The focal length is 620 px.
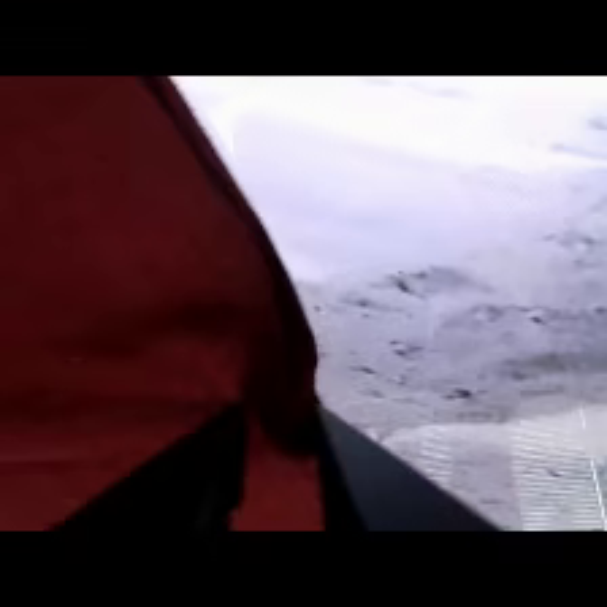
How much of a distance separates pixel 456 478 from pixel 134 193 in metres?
0.145

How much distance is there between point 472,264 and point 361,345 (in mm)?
42

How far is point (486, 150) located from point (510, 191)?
0.042 feet

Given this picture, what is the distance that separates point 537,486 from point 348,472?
0.124 metres

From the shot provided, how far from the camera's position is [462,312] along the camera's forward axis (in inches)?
7.21

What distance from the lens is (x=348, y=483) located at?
0.117 metres

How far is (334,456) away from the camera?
0.423 feet

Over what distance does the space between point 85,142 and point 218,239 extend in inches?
1.77

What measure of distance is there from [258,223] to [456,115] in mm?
59

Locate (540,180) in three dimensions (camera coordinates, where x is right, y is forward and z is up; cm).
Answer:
(7.0, 15.7, 4.0)

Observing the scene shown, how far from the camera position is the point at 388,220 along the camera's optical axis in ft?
0.556

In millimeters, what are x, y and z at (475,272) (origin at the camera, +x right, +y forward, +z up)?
(60, 175, 18)

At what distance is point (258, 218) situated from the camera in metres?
0.177

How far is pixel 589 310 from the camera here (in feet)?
0.574

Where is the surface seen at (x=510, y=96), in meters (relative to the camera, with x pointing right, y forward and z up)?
(0.059, 0.148, 0.057)

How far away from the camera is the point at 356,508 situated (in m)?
0.110

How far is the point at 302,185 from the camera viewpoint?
16.9cm

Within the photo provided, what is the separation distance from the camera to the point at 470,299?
18.0 centimetres
